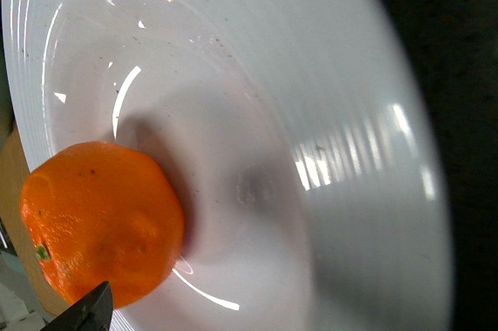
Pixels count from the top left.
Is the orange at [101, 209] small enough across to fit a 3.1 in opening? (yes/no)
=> yes
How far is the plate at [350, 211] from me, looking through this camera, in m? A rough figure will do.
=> 0.07 m
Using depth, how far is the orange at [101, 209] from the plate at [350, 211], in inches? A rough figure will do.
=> 4 in
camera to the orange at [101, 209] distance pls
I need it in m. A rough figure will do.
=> 0.13 m
